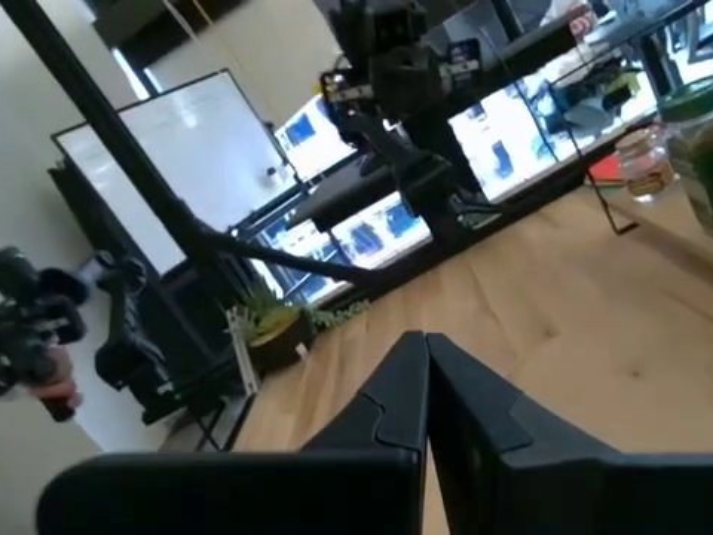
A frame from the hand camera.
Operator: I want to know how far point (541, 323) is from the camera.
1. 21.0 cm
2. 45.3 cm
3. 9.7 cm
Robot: 2
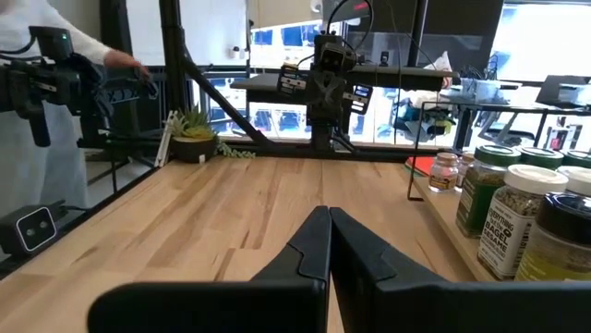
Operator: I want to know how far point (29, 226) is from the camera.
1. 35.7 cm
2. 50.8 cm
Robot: 1
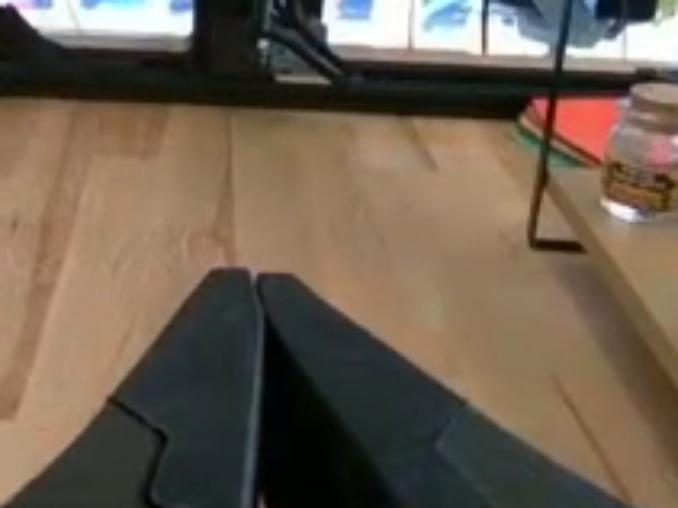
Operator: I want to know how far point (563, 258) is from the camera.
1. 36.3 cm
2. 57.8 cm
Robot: 2
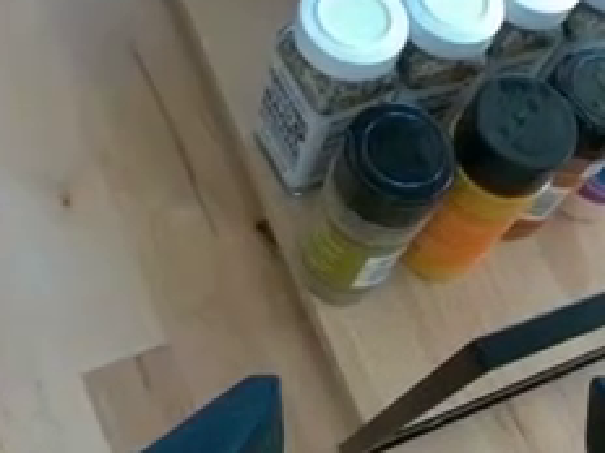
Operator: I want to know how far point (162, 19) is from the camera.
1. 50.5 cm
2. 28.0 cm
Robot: 1
